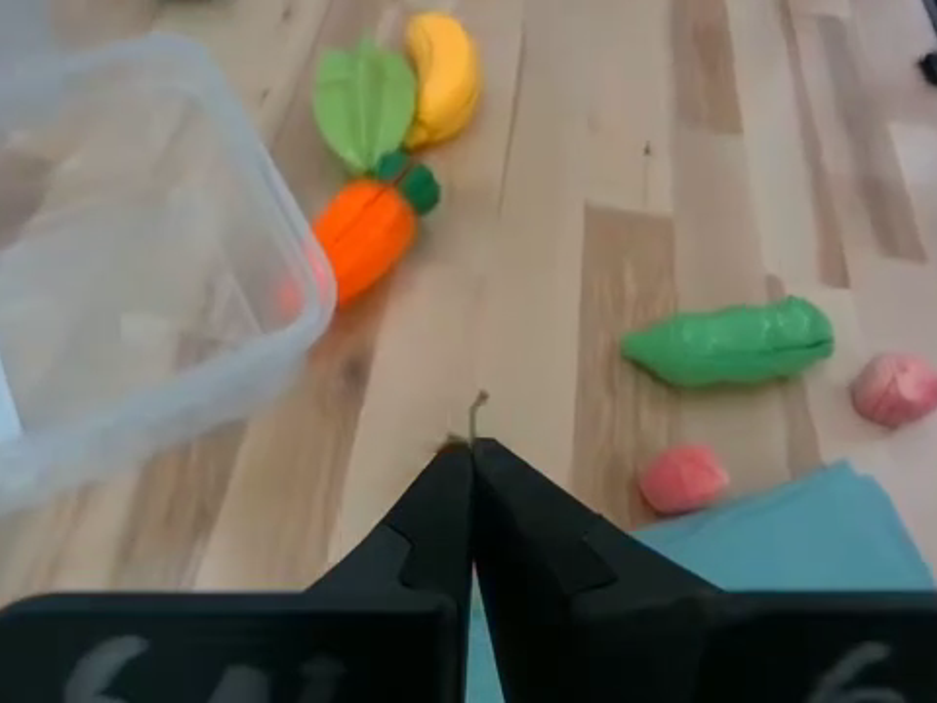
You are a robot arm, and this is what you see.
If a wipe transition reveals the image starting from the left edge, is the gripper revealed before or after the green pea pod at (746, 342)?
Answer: before
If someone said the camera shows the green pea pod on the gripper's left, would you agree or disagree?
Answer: disagree
